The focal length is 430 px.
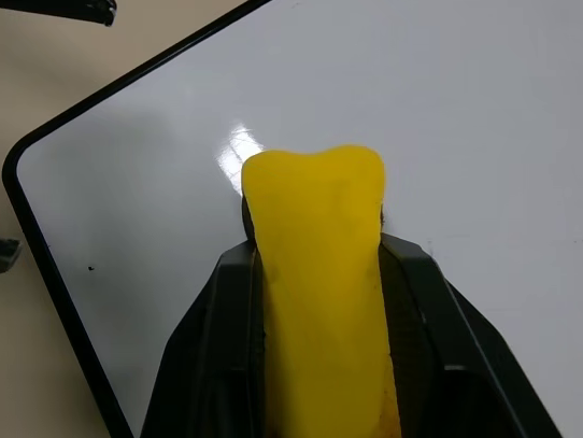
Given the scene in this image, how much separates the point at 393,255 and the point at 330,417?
3.4cm

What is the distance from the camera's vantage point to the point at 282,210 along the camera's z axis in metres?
0.096

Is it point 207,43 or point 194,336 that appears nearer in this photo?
point 194,336

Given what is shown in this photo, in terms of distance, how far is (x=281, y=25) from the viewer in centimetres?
14.0

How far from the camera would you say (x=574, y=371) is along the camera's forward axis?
0.101 metres

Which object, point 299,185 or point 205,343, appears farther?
point 299,185

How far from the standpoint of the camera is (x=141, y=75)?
5.28 inches

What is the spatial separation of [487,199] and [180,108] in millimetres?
93

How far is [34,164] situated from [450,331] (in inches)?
4.67

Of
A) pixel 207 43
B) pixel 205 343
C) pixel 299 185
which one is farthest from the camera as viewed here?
pixel 207 43

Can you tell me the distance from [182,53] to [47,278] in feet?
0.262

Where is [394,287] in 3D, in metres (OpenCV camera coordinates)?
(0.020, 0.013, 0.084)

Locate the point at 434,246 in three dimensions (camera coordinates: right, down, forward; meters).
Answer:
(0.038, 0.007, 0.114)

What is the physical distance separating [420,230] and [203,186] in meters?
0.061

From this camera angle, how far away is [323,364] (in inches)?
3.35

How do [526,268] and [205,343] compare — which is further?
[526,268]

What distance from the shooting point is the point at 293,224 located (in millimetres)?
94

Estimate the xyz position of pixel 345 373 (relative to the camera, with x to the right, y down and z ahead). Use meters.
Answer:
(0.011, 0.031, 0.084)

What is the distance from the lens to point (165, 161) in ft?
0.399

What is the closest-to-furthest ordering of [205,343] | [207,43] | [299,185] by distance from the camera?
[205,343]
[299,185]
[207,43]

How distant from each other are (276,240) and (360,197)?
0.86 inches

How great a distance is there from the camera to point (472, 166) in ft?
0.395

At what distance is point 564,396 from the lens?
0.328 ft
